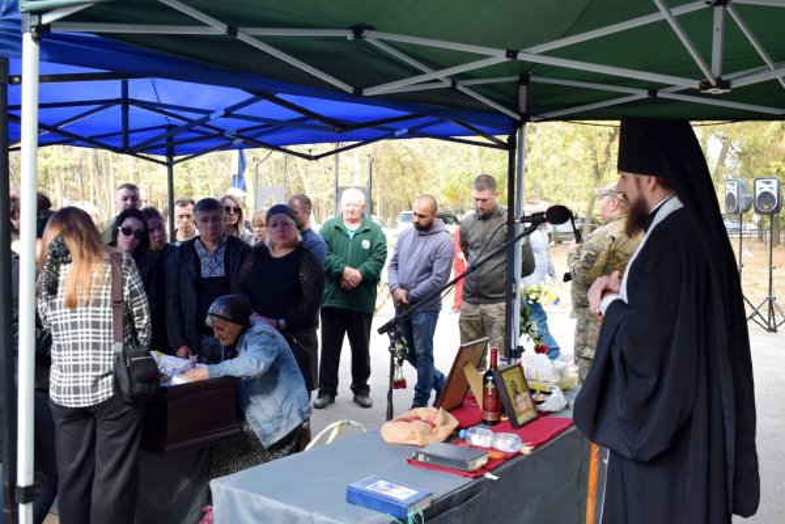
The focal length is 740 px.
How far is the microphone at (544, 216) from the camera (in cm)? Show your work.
Edge pixels: (520, 218), (573, 216)
True size parallel to the image plane ≈ 22.4 cm
Size in the image = √((573 - 520)² + (218 - 216)²) = 53 px
Depth = focal length · true size / size in the image = 740 · 22.4 / 53 = 312.8 cm
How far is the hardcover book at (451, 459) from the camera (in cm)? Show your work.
Edge pixels: (415, 451), (486, 464)
True size parallel to the image plane ≈ 24.8 cm
Size in the image = √((486 - 415)² + (464 - 451)²) = 72 px
Depth = focal length · true size / size in the image = 740 · 24.8 / 72 = 254.9 cm
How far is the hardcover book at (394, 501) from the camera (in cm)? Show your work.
Edge pixels: (348, 485), (425, 509)
True size parallel to the image plane ≈ 23.9 cm
Size in the image = √((425 - 348)² + (509 - 485)²) = 81 px
Depth = focal length · true size / size in the image = 740 · 23.9 / 81 = 218.3 cm
